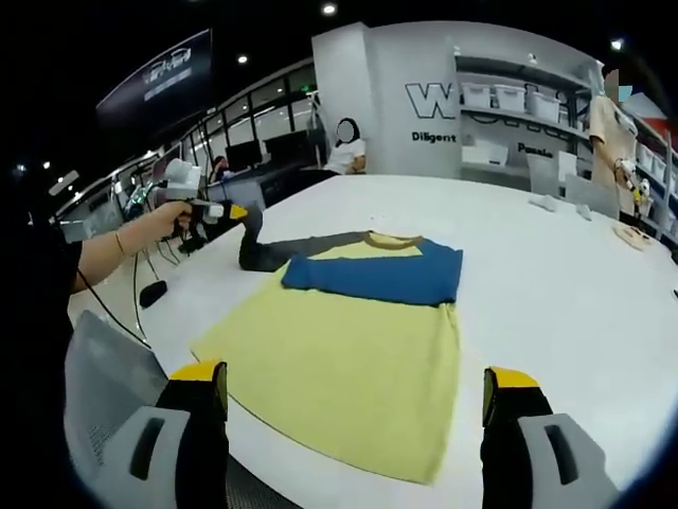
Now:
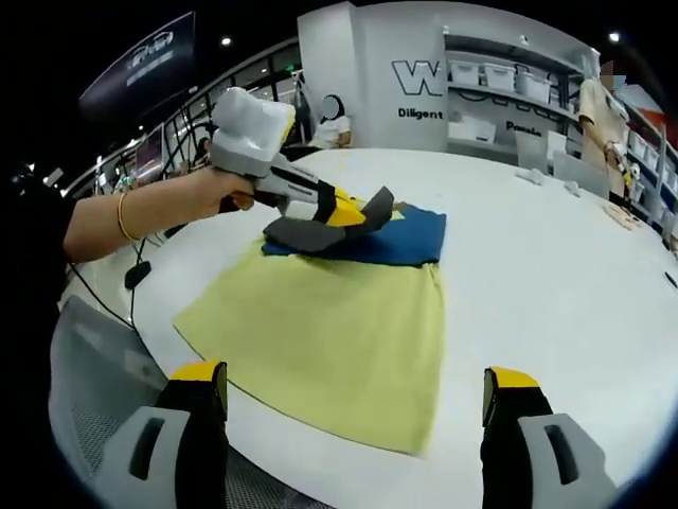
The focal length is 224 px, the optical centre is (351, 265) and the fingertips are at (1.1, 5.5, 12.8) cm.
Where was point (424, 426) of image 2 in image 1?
[436, 458]
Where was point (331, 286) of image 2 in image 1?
[348, 322]
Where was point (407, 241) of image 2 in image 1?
[424, 279]
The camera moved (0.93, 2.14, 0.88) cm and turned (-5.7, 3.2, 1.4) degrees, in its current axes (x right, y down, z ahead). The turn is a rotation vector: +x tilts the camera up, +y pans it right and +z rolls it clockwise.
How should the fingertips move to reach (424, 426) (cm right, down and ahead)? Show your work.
Match in image 1: (436, 458)
Lens distortion: too large to triangulate
Depth ≈ 14.9 cm
Right of the camera ≈ 6.3 cm
Down from the camera ≈ 13.8 cm
Offset = (right, down, depth) - fingertips = (6.3, 13.8, 14.9) - (1.1, 5.5, 12.8) = (5.2, 8.3, 2.1) cm
Would the fingertips close on that exact spot? no
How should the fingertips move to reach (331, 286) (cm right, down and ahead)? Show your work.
Match in image 1: (348, 322)
Lens distortion: too large to triangulate
Depth ≈ 29.6 cm
Right of the camera = (x - centre x) · depth / focal length = (331 - 351) · 29.6 / 224 = -2.6 cm
Down from the camera = (y - centre y) · depth / focal length = (286 - 265) · 29.6 / 224 = 2.8 cm
Offset = (right, down, depth) - fingertips = (-2.6, 2.8, 29.6) - (1.1, 5.5, 12.8) = (-3.7, -2.7, 16.8) cm
Would the fingertips close on that exact spot? no
